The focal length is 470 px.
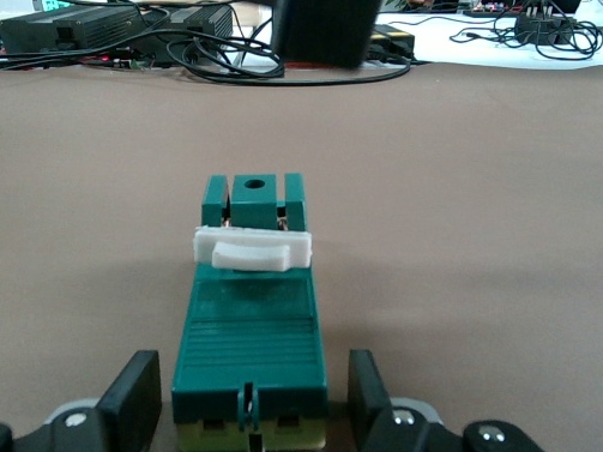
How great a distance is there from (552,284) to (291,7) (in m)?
0.17

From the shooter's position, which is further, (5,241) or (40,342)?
(5,241)

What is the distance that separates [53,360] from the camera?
6.79 inches

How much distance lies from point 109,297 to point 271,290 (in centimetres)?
8.8

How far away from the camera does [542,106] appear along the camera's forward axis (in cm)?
45.2

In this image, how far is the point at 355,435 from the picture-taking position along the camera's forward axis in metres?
0.14

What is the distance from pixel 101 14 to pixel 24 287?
0.59 m

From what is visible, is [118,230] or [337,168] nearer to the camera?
[118,230]

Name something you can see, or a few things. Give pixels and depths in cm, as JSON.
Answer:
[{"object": "white lever", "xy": [254, 251], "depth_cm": 14.7}]

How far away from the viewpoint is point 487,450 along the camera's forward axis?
0.332 ft

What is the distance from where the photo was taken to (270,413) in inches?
5.07

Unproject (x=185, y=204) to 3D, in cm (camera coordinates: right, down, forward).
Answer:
(-7.0, -1.3, 27.9)

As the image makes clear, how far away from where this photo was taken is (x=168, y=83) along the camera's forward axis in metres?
0.53

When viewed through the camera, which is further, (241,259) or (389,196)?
(389,196)

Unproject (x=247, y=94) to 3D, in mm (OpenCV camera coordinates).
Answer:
(-57, -140, 490)

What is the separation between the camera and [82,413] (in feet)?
0.37

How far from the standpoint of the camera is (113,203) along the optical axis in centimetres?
28.1

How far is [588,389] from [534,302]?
4.6 centimetres
